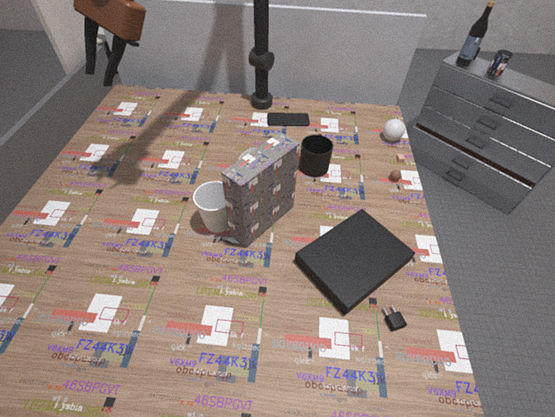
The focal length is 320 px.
Question: In this picture, how far from the camera is the plug at pixel (395,319)?
Answer: About 64.0 centimetres

Question: From where the camera is, is the mug at pixel (315,161) the more distant one compared to the spot at (219,137)? Return a boolean.
Answer: False

Question: Say which is nearer to the lens: the spot at (386,216) or the phone at pixel (287,119).
Answer: The spot at (386,216)

Question: The box at pixel (353,260) closer than 40 centimetres to the lens? Return a boolean.
Answer: False

Question: How far does the camera sit from the spot at (237,231)?
Answer: About 73.4 centimetres

Question: Could you work out the distance between the phone at pixel (287,119) and the box at pixel (353,260)?
Answer: About 58.1 centimetres

Question: Estimate how far from the lens the spot at (334,221) is.
Answer: About 82.0 centimetres

Question: what depth is the spot at (241,177) at
Answer: About 61.3 centimetres

